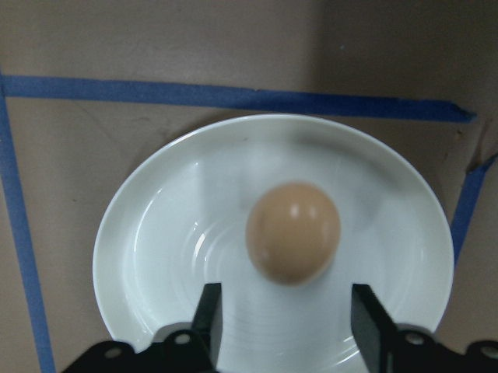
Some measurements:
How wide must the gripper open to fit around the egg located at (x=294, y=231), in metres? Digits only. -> 0.05
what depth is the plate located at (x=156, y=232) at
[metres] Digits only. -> 0.19
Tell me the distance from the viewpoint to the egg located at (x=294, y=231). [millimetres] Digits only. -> 184
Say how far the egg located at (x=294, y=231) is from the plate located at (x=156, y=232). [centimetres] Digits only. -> 7
